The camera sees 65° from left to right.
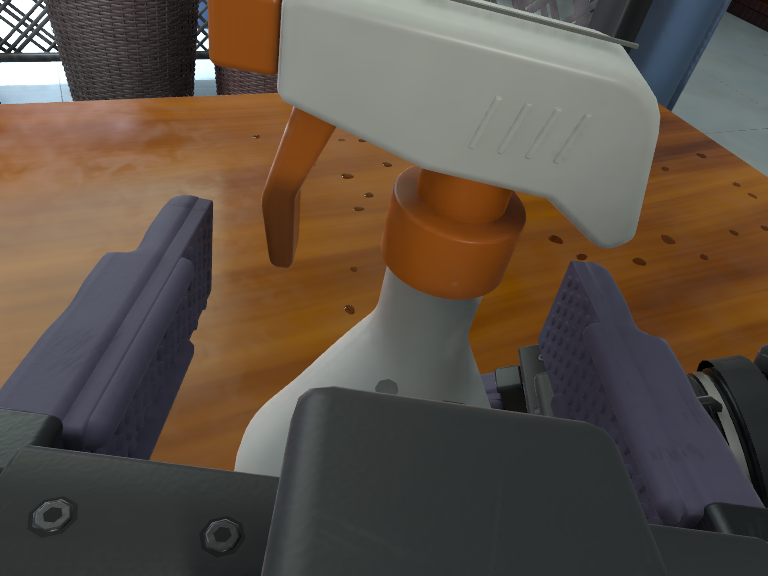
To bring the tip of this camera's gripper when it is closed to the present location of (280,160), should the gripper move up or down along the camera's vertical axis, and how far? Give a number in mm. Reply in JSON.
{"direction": "up", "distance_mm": 25}

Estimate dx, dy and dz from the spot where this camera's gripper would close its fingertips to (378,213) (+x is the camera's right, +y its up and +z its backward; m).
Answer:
(-0.007, 0.079, -0.503)

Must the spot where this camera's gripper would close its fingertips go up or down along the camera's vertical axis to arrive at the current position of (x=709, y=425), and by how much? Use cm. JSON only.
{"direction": "down", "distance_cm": 2.9}

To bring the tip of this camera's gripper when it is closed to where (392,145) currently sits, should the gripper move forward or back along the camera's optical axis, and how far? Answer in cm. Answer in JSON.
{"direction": "back", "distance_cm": 3.6}

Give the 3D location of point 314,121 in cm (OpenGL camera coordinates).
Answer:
(-1.4, 3.5, -12.5)

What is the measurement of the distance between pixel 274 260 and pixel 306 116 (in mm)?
41

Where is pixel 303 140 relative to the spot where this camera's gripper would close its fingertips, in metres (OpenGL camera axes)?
(-0.018, 0.028, 0.031)

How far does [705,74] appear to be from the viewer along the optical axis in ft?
11.777

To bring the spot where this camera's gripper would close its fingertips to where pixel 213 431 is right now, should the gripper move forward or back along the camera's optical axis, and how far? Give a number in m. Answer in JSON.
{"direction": "forward", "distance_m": 0.272}

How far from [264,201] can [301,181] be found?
0.035 feet

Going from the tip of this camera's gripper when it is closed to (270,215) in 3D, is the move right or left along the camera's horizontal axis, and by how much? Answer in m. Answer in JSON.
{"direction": "left", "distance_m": 0.028}

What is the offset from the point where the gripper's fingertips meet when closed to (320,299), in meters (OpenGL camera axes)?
(-0.059, -0.014, -0.389)

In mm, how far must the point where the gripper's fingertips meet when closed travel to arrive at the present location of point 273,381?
334

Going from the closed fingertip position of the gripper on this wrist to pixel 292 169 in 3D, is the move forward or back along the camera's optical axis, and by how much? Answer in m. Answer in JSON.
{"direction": "back", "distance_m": 0.026}

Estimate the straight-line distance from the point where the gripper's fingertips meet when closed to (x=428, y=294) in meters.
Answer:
0.018

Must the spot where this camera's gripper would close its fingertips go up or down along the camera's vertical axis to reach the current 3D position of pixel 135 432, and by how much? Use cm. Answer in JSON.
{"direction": "down", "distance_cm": 3.0}

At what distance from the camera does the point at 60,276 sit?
0.512 meters

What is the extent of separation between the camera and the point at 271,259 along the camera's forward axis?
0.151 metres

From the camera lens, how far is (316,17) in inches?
4.16
